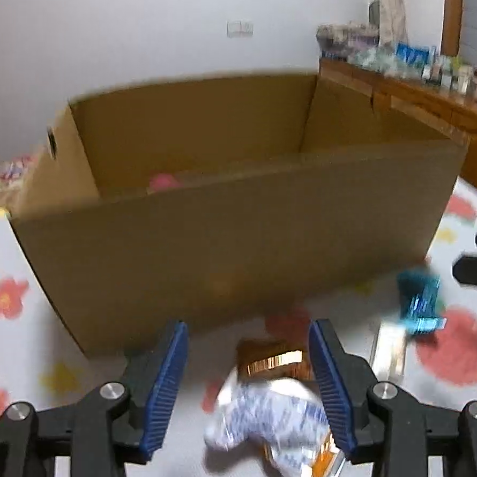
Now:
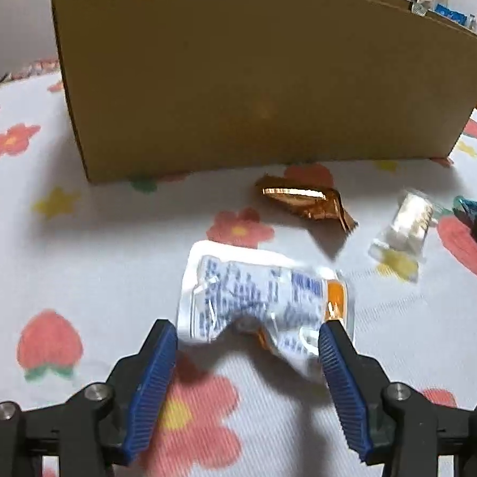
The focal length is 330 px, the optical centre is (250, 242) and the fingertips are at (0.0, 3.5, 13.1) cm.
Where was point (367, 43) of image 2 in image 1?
[325, 202]
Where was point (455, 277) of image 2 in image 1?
[434, 396]
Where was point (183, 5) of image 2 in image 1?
[138, 221]
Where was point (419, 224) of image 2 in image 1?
[397, 358]
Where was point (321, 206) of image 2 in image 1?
[303, 368]
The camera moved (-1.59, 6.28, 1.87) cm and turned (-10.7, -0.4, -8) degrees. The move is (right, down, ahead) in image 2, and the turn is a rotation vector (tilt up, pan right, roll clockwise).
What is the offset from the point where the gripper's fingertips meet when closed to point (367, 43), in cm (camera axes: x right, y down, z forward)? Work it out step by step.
Same point in image 1: (325, 202)
Lens distortion: too large to triangulate
Estimated depth ≈ 15.7 cm
Right of the camera ≈ 6.8 cm
Down from the camera ≈ -11.5 cm
From the fingertips = (right, down, depth) - fingertips = (6.8, -11.5, 15.7) - (0.0, 3.5, 13.1) = (6.8, -15.0, 2.6) cm
Between the fingers? no
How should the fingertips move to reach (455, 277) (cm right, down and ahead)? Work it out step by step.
Same point in image 1: (434, 396)
Lens distortion: too large to triangulate
Estimated depth ≈ 17.6 cm
Right of the camera ≈ 12.8 cm
Down from the camera ≈ 2.2 cm
From the fingertips = (right, down, depth) - fingertips = (12.8, 2.2, 17.6) - (0.0, 3.5, 13.1) = (12.8, -1.3, 4.5) cm
Between the fingers? no
